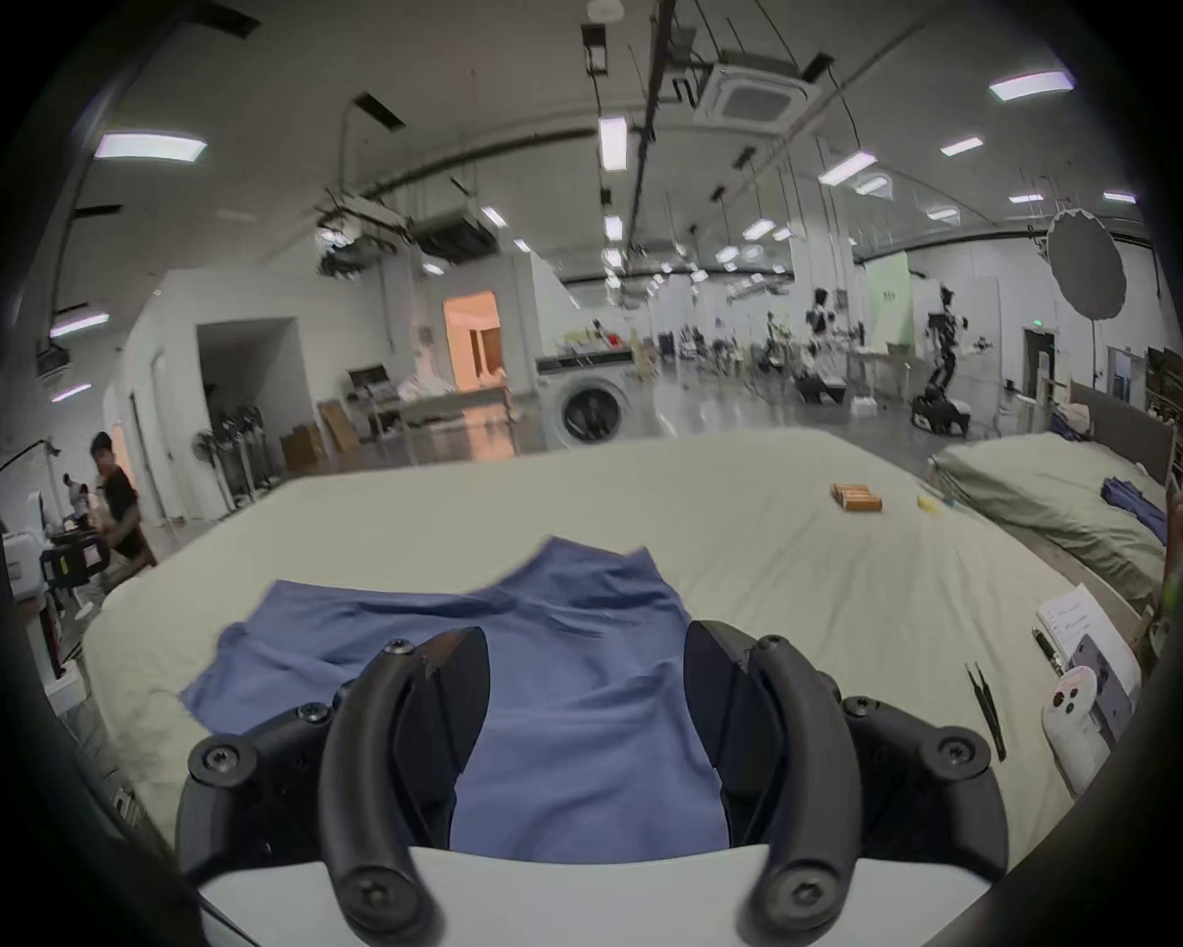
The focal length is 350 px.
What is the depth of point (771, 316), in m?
7.186
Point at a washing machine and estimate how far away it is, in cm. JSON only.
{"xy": [589, 396], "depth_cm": 211.9}
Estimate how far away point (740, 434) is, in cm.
98.9
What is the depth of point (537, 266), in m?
6.366
